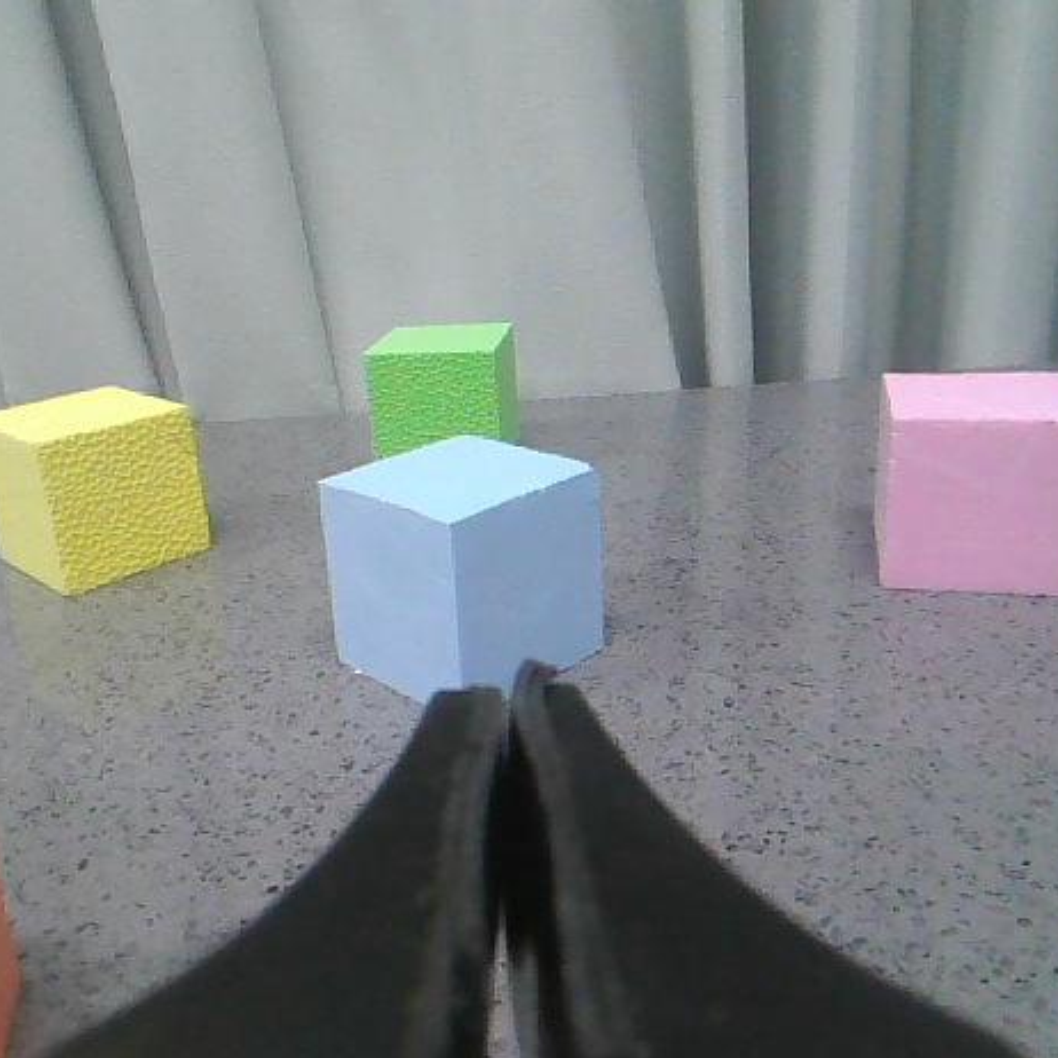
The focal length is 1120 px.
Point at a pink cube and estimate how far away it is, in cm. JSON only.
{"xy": [988, 456], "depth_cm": 35.4}
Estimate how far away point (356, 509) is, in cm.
32.2
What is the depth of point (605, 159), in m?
0.61
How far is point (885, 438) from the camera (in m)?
0.39
